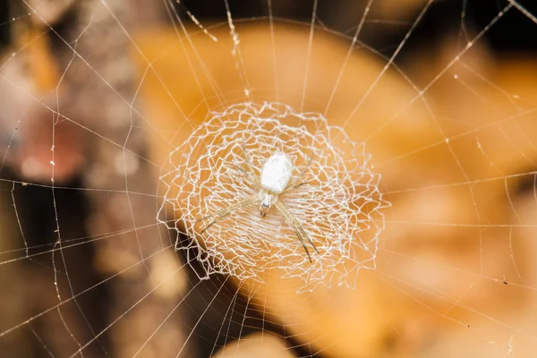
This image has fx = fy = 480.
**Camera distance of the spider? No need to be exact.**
About 60 mm

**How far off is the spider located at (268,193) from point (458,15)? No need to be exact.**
About 29 mm

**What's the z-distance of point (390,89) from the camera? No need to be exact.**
About 54 mm

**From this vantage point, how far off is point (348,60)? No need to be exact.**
About 55 mm

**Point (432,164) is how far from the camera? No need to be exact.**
About 57 mm

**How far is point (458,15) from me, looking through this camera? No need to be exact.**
About 50 mm

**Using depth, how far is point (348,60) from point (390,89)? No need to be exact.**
About 6 mm

